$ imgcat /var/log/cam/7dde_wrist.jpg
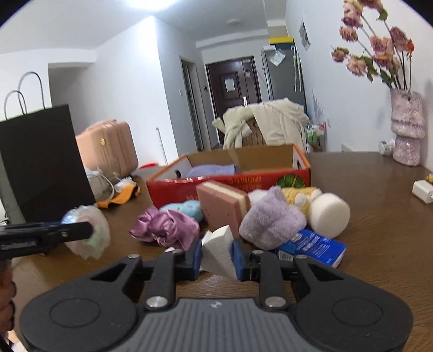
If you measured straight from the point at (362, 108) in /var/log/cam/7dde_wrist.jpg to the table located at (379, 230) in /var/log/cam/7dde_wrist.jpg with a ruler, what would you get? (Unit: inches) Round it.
Roughly 39 inches
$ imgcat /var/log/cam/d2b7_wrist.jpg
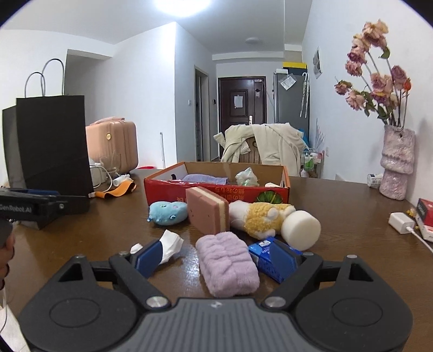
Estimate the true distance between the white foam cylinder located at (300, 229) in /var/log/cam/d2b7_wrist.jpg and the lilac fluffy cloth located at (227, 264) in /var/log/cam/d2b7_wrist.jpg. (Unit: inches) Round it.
Roughly 5 inches
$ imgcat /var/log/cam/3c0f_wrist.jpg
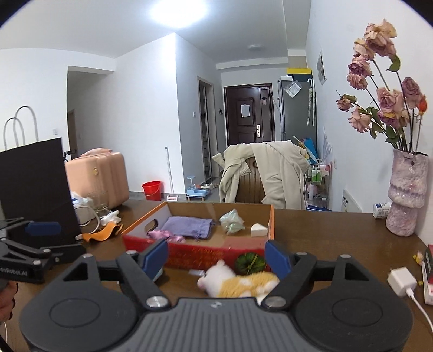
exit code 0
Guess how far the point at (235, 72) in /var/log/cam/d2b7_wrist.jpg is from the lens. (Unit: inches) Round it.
Roughly 163 inches
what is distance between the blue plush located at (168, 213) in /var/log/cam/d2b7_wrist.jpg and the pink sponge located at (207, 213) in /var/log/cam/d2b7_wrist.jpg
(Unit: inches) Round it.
Roughly 3 inches
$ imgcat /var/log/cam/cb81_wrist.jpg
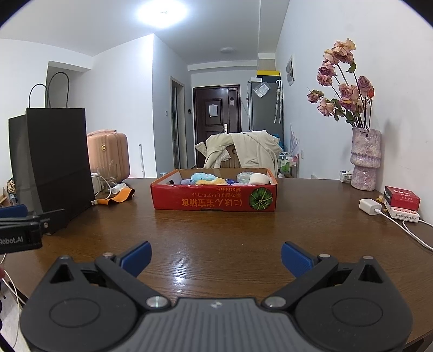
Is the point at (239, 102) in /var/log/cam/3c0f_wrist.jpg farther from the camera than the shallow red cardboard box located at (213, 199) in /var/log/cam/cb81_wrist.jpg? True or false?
True
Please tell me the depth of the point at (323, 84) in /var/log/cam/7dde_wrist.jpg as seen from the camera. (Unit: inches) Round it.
Roughly 60 inches
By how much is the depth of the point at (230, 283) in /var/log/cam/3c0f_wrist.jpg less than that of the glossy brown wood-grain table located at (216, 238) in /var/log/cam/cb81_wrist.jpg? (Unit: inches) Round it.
4 inches
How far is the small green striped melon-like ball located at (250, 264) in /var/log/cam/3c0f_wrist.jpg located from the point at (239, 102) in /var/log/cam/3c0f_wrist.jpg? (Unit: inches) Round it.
Roughly 186 inches
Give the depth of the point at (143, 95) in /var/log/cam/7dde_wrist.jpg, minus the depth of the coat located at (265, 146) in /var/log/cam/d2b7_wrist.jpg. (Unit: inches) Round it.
57 inches
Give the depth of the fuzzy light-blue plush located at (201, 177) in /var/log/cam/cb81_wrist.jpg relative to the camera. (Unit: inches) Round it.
Roughly 24 inches
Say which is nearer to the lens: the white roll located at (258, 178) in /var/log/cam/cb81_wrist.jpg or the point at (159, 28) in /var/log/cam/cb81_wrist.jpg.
The white roll located at (258, 178) in /var/log/cam/cb81_wrist.jpg
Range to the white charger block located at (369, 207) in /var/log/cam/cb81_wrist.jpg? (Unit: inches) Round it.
Roughly 16 inches
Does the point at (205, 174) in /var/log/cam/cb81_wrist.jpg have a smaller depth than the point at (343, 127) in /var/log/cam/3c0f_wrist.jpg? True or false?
True
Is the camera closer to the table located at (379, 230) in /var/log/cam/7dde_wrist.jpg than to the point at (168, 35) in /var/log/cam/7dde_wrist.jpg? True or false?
True
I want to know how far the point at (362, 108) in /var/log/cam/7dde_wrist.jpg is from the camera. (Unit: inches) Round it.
Roughly 33 inches
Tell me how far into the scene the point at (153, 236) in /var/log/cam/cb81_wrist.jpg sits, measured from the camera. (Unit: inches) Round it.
Roughly 15 inches
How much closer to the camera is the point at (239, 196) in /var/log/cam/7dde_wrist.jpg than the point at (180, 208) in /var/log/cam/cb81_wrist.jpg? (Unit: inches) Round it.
10 inches
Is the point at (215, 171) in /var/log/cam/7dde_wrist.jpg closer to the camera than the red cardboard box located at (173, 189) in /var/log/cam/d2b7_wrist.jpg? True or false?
False
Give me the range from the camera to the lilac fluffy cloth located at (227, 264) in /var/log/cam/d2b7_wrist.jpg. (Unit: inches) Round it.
Roughly 9 inches
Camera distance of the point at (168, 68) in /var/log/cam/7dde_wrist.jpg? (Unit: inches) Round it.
Roughly 102 inches
